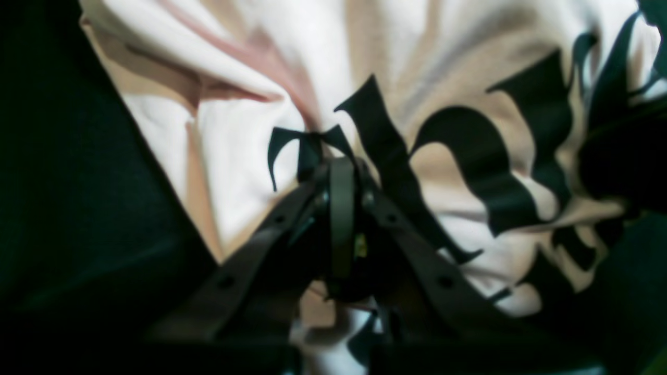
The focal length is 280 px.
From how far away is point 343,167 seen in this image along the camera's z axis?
0.100 metres

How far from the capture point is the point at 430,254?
2.82 inches

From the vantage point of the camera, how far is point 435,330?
0.191 feet

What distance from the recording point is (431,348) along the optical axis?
0.138ft

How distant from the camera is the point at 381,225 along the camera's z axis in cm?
8.3

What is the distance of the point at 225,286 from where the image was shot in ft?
0.210

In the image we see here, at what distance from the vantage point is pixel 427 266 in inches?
2.67
